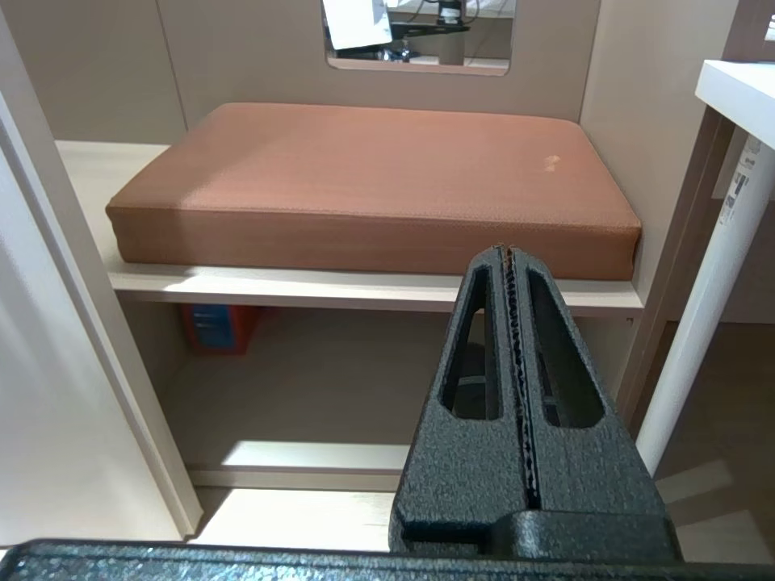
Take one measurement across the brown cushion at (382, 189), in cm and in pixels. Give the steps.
Physical size ≈ 67.2 cm
Edges: (132, 180), (624, 198)
Size in the image = sqrt((624 - 132)^2 + (198 - 180)^2) = 492 px
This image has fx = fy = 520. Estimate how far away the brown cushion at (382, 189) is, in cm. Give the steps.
Distance = focal length * physical size / size in the image = 520 * 67.2 / 492 = 71.0 cm
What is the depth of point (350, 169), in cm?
75.2
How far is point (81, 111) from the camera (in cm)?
101.7
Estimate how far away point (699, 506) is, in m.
0.914
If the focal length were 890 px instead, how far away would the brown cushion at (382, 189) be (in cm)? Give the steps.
Distance = focal length * physical size / size in the image = 890 * 67.2 / 492 = 121.6 cm
